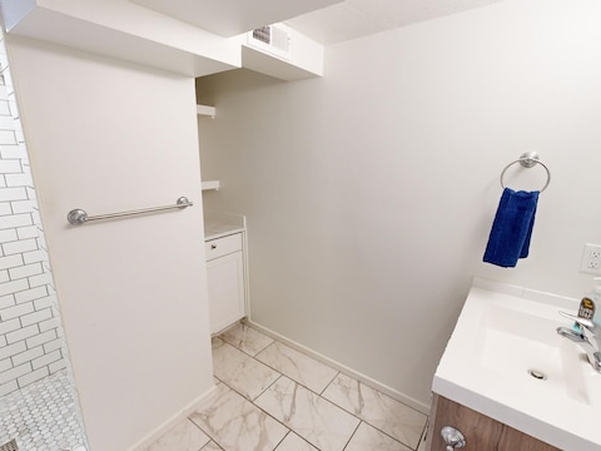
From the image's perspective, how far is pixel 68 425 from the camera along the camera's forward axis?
1552 mm

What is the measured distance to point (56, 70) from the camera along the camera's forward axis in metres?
0.99

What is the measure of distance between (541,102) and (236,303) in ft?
7.16

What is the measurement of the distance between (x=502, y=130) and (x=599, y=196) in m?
0.42

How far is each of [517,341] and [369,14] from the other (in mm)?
1522

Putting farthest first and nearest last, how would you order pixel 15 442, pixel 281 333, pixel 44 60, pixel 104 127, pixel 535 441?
1. pixel 281 333
2. pixel 15 442
3. pixel 104 127
4. pixel 44 60
5. pixel 535 441

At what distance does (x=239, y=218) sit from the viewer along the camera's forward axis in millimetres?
2300

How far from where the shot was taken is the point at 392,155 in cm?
158

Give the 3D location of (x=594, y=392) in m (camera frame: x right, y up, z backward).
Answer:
(0.84, -0.48, -0.86)

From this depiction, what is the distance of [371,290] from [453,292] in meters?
0.45

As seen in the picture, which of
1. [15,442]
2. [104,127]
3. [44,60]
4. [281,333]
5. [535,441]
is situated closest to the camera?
[535,441]

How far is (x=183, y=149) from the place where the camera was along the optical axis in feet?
4.60

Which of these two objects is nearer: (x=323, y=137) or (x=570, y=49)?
(x=570, y=49)

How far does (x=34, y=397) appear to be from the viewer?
171 centimetres

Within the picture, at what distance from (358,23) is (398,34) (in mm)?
214

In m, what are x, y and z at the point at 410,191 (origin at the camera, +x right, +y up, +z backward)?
(0.57, 0.18, -1.56)

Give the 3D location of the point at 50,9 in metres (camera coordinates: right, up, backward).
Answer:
(-0.64, 0.55, -0.75)

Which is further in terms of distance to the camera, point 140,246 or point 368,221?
point 368,221

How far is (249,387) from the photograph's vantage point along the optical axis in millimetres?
1905

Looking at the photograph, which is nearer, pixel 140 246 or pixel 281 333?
pixel 140 246

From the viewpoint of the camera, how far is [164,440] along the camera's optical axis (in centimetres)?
154

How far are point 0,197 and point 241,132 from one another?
55.0 inches

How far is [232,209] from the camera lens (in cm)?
233
